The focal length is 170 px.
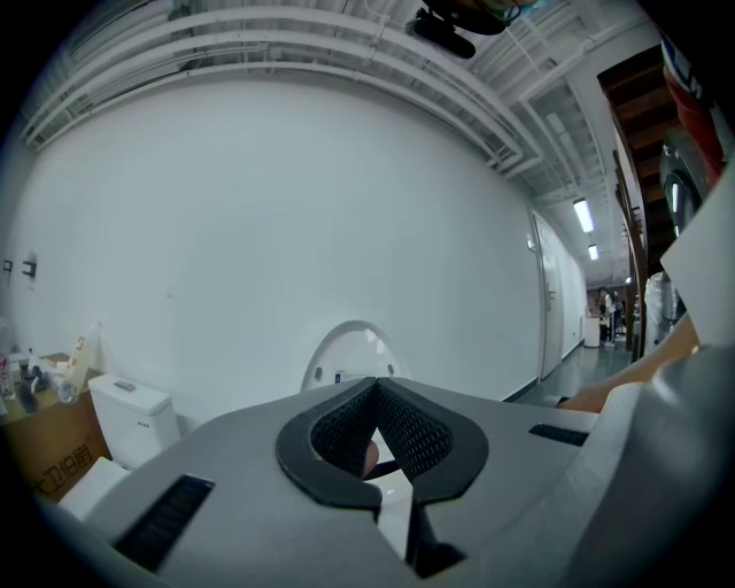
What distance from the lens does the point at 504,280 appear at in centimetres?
112.6

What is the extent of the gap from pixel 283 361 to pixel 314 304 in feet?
0.773

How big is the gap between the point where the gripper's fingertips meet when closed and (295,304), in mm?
565

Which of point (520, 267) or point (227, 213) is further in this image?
point (520, 267)

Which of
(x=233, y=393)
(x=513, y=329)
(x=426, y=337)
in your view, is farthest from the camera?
(x=513, y=329)

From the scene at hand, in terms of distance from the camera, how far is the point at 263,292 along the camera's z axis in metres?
0.562

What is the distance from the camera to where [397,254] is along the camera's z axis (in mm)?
784

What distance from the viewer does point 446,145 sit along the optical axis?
108.1 centimetres

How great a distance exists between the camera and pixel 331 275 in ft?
2.164

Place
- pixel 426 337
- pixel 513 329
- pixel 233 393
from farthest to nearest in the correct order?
1. pixel 513 329
2. pixel 426 337
3. pixel 233 393

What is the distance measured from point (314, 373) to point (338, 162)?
3.027 feet

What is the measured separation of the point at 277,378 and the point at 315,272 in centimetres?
41.7

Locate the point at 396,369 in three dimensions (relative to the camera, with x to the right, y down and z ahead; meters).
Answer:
(0.096, 0.289, 0.618)

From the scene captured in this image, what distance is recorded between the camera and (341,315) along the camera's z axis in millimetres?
658

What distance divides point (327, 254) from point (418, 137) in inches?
44.36

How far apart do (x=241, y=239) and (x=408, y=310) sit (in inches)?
29.31

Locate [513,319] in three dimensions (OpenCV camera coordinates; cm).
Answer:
(112.5, 21.5, 113.8)

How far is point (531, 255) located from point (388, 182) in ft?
5.622

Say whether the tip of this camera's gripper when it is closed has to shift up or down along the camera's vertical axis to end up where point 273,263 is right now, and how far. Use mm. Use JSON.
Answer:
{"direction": "up", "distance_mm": 161}

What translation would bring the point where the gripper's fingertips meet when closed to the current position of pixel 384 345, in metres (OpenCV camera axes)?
(0.040, 0.144, 0.526)

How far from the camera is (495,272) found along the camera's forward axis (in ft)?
3.558

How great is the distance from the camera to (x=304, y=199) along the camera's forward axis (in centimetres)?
65.0

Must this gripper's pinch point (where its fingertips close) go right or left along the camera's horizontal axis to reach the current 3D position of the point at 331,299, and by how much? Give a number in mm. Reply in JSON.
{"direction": "left", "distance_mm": 160}

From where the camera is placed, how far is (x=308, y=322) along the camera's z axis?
60.8cm

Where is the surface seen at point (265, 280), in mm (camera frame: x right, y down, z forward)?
(-380, -43, 568)

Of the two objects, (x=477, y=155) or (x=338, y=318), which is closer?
(x=338, y=318)

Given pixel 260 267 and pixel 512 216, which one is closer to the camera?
pixel 260 267
